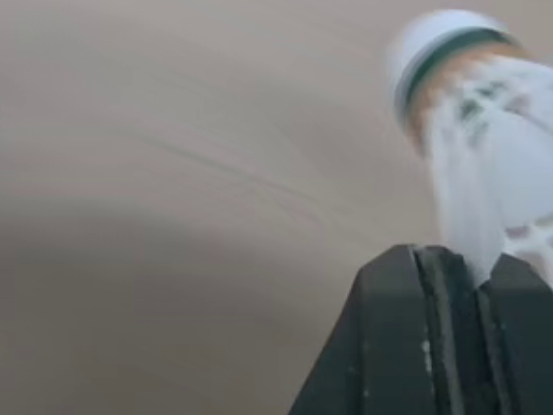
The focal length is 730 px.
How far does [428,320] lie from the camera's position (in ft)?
0.231

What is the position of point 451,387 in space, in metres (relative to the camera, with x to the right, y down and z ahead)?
(0.015, 0.016, 0.064)

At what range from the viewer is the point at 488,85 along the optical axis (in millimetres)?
111

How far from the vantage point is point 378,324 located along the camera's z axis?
0.069 meters

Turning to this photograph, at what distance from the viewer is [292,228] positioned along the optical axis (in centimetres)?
19.9

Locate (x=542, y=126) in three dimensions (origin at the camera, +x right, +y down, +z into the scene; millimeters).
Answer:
(42, -13, 112)

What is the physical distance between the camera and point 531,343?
66 mm

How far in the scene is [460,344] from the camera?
6.9 centimetres

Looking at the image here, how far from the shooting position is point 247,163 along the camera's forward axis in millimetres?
224

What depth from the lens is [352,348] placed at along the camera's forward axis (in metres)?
0.070

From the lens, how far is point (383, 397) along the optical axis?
0.062 metres

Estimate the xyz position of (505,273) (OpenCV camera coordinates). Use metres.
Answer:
(0.025, 0.007, 0.078)
